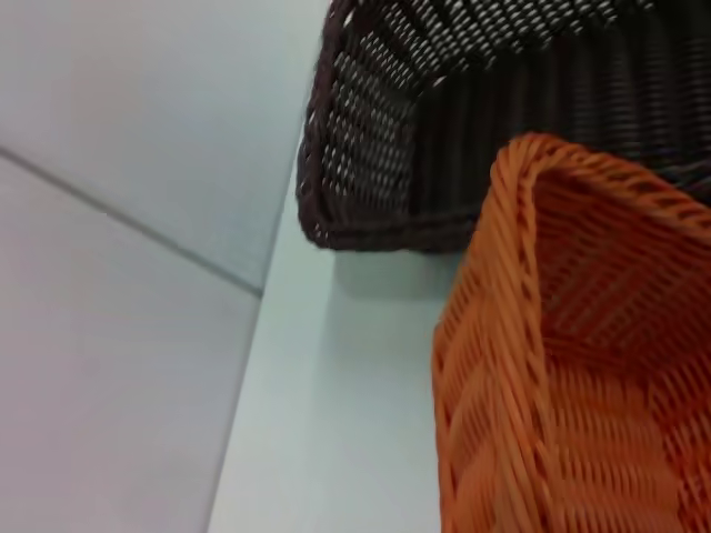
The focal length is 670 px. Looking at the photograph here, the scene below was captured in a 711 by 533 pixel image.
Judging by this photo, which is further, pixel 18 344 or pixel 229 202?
pixel 229 202

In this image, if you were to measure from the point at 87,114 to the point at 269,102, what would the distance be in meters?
0.188

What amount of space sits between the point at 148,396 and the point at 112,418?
0.106 feet

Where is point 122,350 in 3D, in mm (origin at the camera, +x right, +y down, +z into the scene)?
(-156, 56, 471)

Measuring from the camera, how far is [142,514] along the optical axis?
46.8 centimetres

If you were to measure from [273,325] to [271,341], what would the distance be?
0.044ft

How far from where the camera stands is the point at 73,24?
0.473 meters

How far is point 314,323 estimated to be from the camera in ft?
1.709

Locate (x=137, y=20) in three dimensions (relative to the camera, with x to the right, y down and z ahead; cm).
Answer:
(-15.9, -18.8, 51.5)

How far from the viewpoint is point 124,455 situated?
1.509 feet

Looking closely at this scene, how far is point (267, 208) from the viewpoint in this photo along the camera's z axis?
59.5cm

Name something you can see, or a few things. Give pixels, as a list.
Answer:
- orange basket [578, 368]

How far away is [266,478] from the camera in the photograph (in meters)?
0.484

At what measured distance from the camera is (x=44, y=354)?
42.4cm

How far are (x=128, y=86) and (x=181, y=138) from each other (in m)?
0.056

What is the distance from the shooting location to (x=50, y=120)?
17.85 inches
